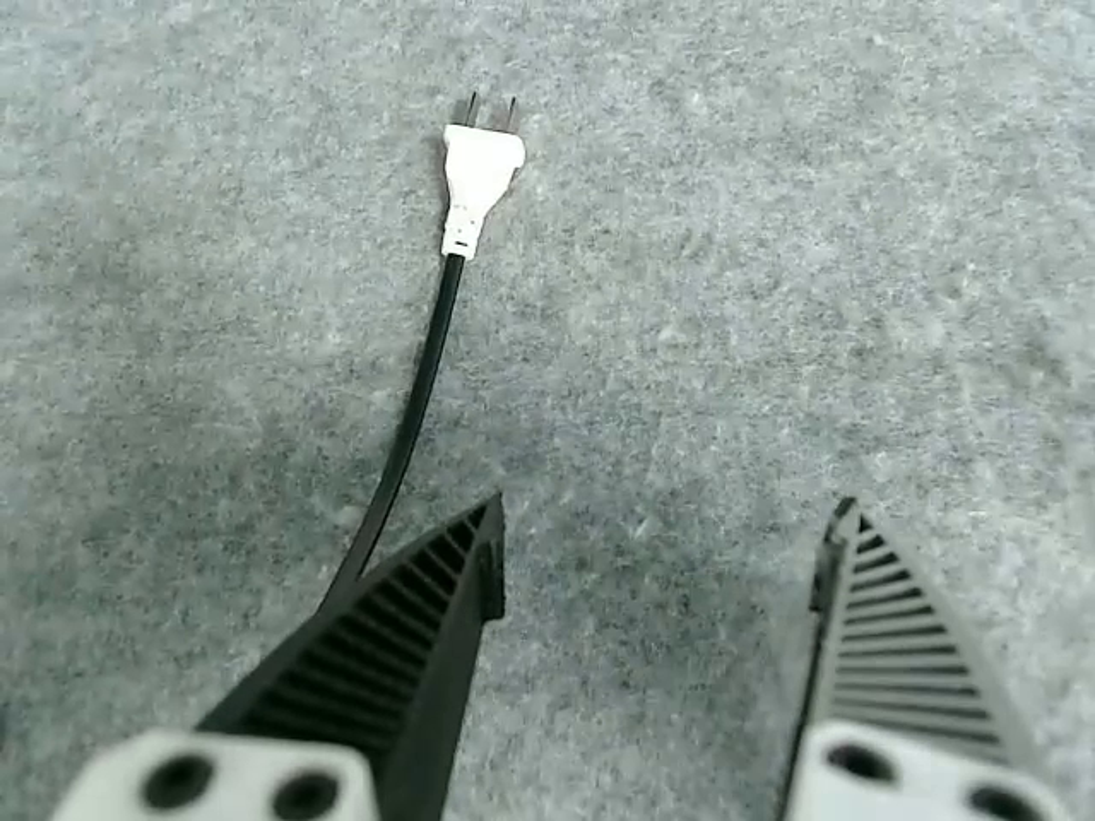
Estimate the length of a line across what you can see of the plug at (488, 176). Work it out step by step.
Actual size ≈ 1.9 cm
Edge pixels: (446, 176), (511, 177)
Size in the image = sqrt((511 - 446)^2 + (177 - 176)^2) = 65 px
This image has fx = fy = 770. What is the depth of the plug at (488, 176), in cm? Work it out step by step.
Depth = focal length * actual size / size in the image = 770 * 1.9 / 65 = 22.5 cm
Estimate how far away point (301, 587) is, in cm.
20.7
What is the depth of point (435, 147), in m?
0.243
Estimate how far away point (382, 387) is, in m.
0.222
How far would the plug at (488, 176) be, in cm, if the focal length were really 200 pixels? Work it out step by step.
Depth = focal length * actual size / size in the image = 200 * 1.9 / 65 = 5.8 cm
